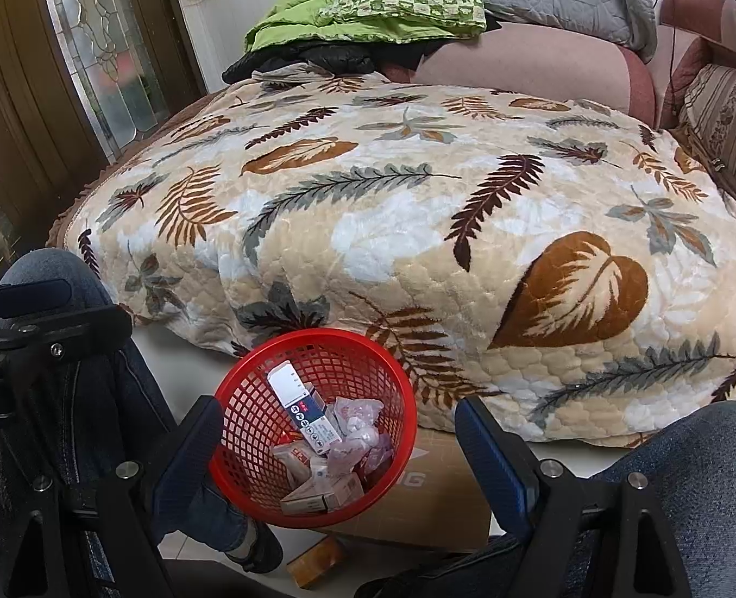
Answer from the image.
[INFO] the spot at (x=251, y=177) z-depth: 15.0 inches
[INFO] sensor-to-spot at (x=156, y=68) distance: 35.0 inches
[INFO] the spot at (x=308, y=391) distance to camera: 13.7 inches
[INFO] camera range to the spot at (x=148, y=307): 18.5 inches
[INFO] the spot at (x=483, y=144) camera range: 15.8 inches
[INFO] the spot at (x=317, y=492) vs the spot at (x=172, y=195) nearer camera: The spot at (x=317, y=492)
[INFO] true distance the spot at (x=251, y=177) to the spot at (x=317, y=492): 14.2 inches
